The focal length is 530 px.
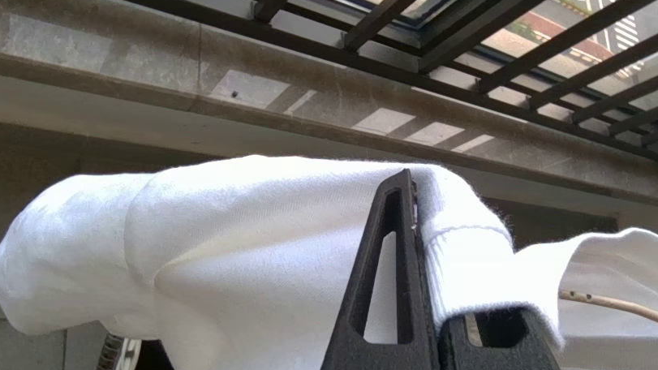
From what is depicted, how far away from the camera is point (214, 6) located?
2.047 feet

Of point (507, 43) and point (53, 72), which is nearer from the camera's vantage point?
point (53, 72)

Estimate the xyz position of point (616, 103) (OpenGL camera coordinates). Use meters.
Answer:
(0.521, 0.149, -0.919)

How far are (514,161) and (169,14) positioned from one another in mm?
636

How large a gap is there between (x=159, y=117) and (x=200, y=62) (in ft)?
0.369

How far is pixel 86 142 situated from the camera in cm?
79.3

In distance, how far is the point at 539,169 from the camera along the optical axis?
0.983m

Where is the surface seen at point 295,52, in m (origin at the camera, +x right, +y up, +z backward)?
(-0.044, 0.181, -0.737)

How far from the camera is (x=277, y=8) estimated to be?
0.634 m

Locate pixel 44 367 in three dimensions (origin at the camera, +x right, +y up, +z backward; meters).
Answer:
(-0.391, -0.252, -0.744)

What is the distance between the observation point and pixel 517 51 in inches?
32.46

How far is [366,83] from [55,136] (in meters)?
0.447

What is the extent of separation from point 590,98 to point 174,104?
756 mm

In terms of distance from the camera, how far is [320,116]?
734 millimetres

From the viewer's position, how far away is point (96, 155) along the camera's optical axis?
0.830m

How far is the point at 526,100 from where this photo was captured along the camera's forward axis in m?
0.915

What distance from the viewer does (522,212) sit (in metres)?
1.326

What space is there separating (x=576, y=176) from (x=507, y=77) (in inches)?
14.03

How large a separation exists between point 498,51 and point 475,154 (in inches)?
6.83

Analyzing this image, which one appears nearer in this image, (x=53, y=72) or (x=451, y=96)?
(x=53, y=72)
